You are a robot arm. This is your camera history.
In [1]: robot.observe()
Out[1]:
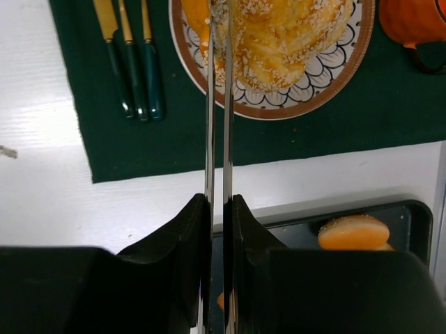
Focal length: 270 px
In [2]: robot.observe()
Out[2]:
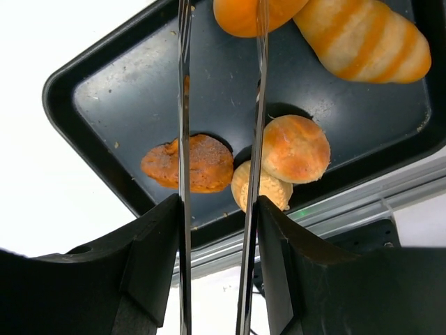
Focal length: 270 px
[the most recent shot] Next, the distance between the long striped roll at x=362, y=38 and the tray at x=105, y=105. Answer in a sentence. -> They're about 234 mm apart.
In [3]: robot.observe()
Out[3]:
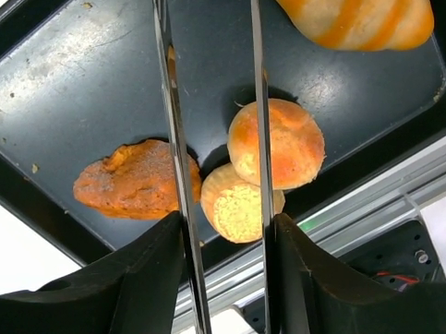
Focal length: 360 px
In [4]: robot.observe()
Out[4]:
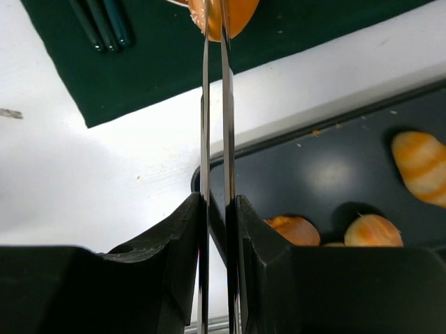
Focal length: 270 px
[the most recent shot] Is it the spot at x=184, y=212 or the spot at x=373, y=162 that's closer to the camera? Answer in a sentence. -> It's the spot at x=184, y=212.
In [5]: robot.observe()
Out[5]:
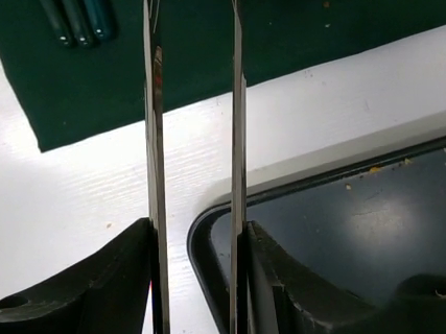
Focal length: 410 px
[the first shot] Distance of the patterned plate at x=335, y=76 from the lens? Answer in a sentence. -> The camera is 296 mm from the patterned plate at x=335, y=76.
